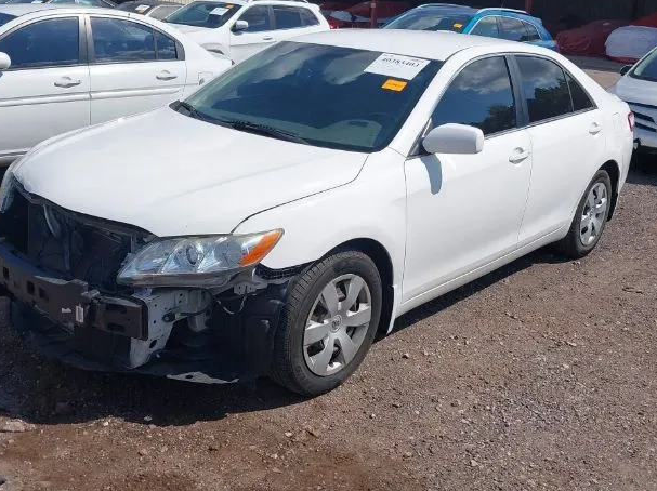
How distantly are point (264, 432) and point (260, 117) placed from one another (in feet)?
5.83

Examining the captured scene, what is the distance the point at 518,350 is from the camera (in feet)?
14.9

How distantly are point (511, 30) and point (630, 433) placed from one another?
507 inches

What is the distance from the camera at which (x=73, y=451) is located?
3.24 m

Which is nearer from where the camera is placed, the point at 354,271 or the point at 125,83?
the point at 354,271

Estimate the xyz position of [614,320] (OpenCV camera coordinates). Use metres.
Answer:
(1.83, 0.48, 5.07)

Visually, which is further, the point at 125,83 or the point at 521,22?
the point at 521,22

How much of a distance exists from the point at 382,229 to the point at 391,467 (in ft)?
3.68

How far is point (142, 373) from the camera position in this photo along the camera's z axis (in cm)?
339

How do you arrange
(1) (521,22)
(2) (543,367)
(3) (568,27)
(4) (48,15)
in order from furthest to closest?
(3) (568,27) → (1) (521,22) → (4) (48,15) → (2) (543,367)

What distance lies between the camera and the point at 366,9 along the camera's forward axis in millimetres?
29309

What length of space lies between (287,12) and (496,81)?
942 cm

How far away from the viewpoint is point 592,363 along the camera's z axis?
14.6 ft

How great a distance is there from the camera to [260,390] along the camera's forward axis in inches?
150

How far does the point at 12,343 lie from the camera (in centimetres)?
408

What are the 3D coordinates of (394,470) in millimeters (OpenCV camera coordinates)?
(276, 944, 3315)

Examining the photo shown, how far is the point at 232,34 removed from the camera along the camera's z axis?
41.7 feet

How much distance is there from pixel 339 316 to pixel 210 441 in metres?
0.83

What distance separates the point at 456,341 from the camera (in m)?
4.57

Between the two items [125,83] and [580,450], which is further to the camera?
[125,83]

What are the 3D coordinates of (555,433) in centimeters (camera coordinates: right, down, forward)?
(106, 88, 371)

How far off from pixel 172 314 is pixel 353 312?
931 mm

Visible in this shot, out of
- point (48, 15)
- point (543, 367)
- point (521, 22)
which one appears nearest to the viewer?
point (543, 367)
